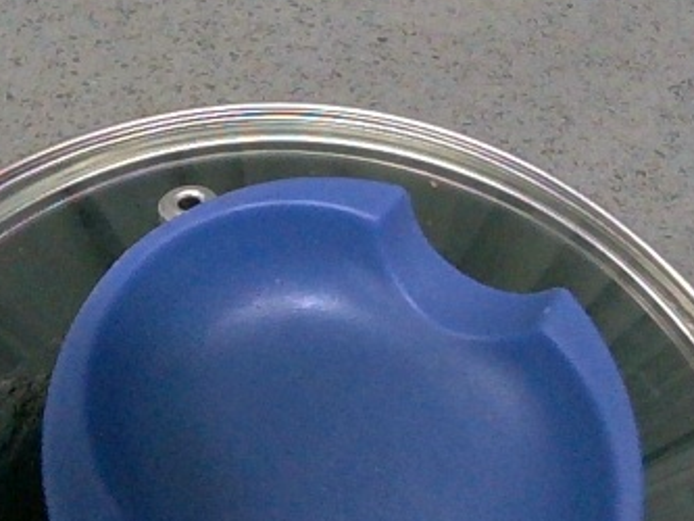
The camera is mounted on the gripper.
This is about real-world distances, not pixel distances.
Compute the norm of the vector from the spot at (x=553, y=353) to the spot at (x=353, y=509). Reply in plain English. The direct distance between the spot at (x=553, y=353) and the spot at (x=353, y=509) works out to 26 mm.
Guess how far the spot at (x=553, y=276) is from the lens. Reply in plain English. The scene depth at the spot at (x=553, y=276) is 162 mm.
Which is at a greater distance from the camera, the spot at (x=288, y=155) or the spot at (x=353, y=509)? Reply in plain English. When the spot at (x=288, y=155) and the spot at (x=353, y=509) are compared by camera distance, the farther is the spot at (x=288, y=155).
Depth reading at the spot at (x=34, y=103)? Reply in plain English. The camera sees the spot at (x=34, y=103) at a depth of 277 mm.
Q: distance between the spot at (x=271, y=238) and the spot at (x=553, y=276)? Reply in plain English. Going straight from the spot at (x=271, y=238) to the spot at (x=553, y=276) covers 86 mm.
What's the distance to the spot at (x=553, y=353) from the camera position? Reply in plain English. Looking through the camera, the spot at (x=553, y=353) is about 88 mm away.
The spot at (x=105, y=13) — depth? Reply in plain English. The distance between the camera and the spot at (x=105, y=13) comes out to 308 mm.
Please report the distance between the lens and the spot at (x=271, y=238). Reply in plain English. The spot at (x=271, y=238) has a depth from the camera of 92 mm.
